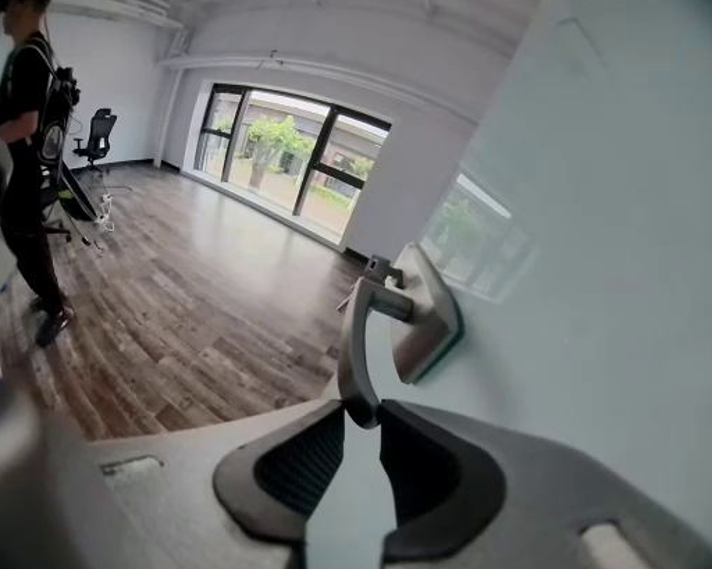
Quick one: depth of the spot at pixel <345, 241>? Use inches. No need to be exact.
around 106in
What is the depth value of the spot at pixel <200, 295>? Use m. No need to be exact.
around 1.25m
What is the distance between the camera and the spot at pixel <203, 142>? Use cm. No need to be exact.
around 295cm
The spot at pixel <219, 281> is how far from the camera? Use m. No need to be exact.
around 1.42m
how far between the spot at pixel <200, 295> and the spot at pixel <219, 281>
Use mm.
around 203mm
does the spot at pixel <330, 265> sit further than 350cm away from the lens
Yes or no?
no
